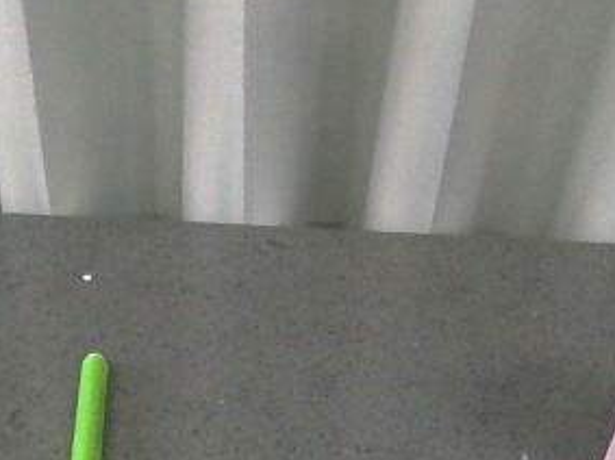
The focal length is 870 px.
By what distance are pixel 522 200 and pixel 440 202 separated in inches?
3.58

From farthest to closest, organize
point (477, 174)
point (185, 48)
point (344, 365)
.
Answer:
point (477, 174) > point (185, 48) > point (344, 365)

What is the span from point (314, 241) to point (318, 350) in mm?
133

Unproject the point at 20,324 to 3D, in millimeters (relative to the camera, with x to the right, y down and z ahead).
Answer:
(-185, 61, 546)

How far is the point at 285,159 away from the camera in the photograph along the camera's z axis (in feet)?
2.149

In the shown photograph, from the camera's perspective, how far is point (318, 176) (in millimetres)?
689

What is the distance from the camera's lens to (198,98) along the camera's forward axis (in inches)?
24.66

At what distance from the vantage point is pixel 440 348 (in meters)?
0.563

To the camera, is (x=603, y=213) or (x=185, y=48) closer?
(x=185, y=48)

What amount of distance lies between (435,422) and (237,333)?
137mm

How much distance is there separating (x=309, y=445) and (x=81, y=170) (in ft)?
0.980

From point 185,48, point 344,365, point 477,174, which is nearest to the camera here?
point 344,365

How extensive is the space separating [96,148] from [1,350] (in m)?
0.194

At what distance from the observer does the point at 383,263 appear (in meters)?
0.648

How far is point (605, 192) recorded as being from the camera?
2.280ft

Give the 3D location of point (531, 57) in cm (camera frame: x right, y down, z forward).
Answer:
(16.1, -12.5, 64.1)

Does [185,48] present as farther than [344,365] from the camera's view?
Yes

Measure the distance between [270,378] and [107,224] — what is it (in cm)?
21.4

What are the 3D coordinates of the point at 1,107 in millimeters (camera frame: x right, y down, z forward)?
(-222, -89, 614)

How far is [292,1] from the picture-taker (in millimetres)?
589

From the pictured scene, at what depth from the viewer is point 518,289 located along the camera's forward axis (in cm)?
63.1

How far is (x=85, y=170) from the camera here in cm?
65.9
